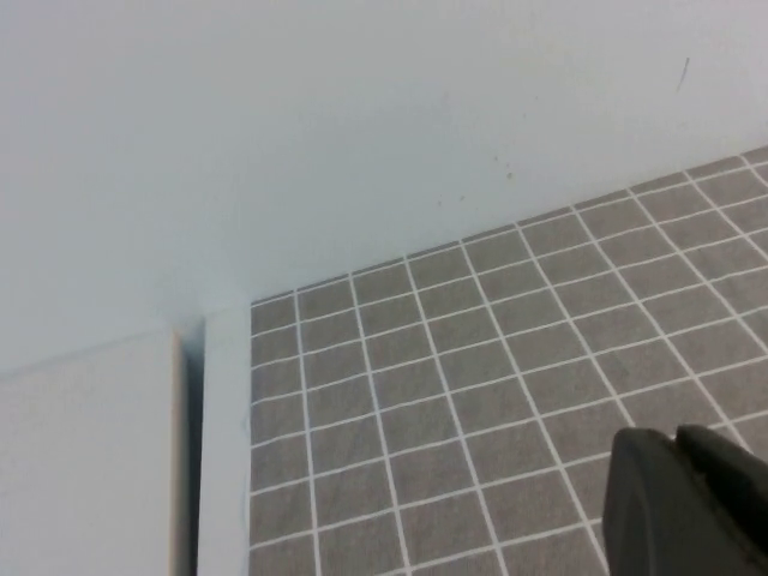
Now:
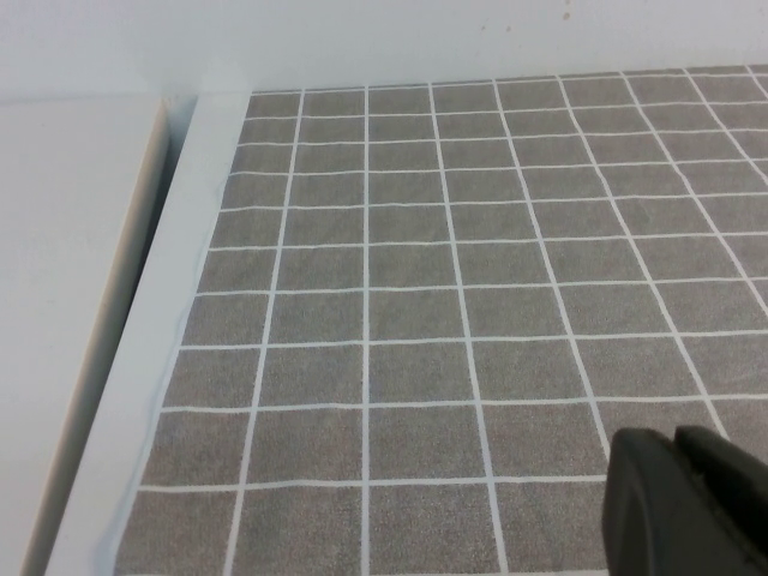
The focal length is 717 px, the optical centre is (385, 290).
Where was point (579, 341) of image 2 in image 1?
[591, 529]
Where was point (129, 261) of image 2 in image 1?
[181, 519]
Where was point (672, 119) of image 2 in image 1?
[628, 251]
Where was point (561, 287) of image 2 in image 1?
[564, 469]
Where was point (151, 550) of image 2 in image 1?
out of view
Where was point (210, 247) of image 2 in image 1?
[250, 492]
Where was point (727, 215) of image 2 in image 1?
[696, 353]
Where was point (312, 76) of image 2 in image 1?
[300, 277]
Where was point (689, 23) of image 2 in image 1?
[621, 153]
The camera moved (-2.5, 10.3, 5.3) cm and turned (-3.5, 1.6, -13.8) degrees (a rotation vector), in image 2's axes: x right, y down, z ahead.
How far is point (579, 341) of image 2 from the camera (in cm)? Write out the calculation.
In image 1: (591, 529)
Lens distortion: small
Without the rotation = (591, 529) rotated by (3.5, -1.6, 13.8) degrees = (510, 519)
Disparity in y = 519 - 341 = 178 px
Pixels from centre = 519 - 290 = 229 px
Depth = (focal length × move down - pixels from centre × move ahead) / disparity = (717 × 10.3 - 229 × 5.3) / 178 = (7385.1 - 1213.7) / 178 = 6171.4 / 178 = 34.7 cm
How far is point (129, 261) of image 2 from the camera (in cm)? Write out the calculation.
In image 1: (181, 519)
Lens distortion: small
Without the rotation = (181, 519) rotated by (3.5, -1.6, 13.8) degrees = (119, 417)
Disparity in y = 417 - 261 = 156 px
Pixels from centre = 417 - 290 = 127 px
Depth = (focal length × move down - pixels from centre × move ahead) / disparity = (717 × 10.3 - 127 × 5.3) / 156 = (7385.1 - 673.1) / 156 = 6712 / 156 = 43.0 cm
